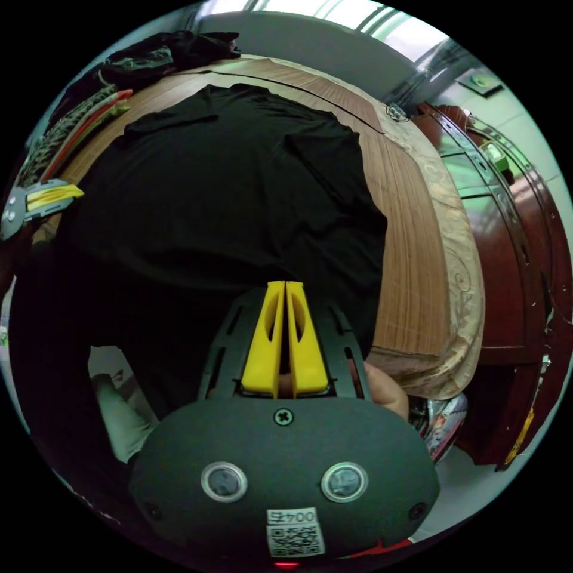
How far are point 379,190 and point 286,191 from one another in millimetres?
243

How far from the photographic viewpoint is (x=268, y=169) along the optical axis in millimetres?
213

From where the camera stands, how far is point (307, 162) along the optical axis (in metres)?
0.241

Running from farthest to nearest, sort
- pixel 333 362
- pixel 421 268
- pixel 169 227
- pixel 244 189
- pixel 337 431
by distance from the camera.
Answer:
pixel 421 268, pixel 244 189, pixel 169 227, pixel 333 362, pixel 337 431

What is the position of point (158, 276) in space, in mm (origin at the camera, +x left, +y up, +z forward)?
(142, 15, 148)

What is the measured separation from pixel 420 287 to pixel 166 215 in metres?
0.440

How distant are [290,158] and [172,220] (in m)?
0.213

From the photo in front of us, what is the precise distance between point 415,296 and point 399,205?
0.222 m

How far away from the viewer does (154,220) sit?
153 mm

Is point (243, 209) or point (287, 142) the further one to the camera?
point (287, 142)

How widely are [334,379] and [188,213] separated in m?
0.219

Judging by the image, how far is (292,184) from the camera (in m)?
0.221

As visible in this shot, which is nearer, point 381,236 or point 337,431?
point 337,431

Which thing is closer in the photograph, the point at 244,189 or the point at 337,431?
the point at 337,431

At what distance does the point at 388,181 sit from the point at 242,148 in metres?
0.361

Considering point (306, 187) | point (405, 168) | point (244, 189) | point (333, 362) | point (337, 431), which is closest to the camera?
point (337, 431)

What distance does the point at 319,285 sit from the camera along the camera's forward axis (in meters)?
0.201

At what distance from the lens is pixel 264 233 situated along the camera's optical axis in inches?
7.58

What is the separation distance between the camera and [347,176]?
0.263 metres

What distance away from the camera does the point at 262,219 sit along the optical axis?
195 mm

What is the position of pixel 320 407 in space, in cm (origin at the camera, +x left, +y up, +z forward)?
(-1.1, -3.9, 4.6)

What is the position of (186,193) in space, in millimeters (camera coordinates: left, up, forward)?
(132, 126, 170)

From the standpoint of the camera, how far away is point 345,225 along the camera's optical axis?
9.22 inches
